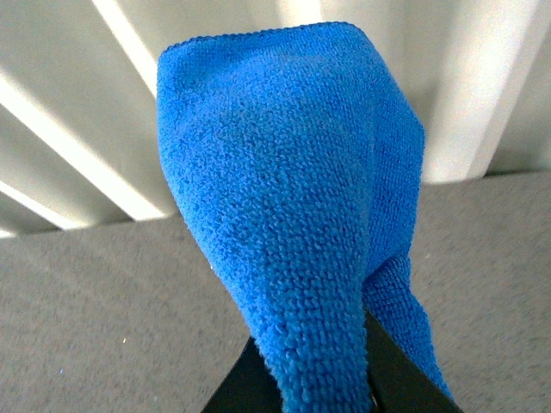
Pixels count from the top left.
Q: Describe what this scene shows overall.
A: A piece of bright blue fabric hangs in the middle of the view, bunched together toward the bottom of the picture. Behind it are a speckled grey-brown surface and a pale, ridged backdrop. Dark shapes show at the bottom edge where the fabric narrows.
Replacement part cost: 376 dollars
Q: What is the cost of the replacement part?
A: The replacement part costs 376 dollars.
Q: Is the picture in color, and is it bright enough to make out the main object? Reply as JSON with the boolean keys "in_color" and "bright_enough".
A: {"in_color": true, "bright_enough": true}
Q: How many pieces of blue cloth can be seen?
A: Just one
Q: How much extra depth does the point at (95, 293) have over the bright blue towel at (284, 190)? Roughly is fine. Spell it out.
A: Three hundred ninety-eight millimetres.
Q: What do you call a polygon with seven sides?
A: A heptagon
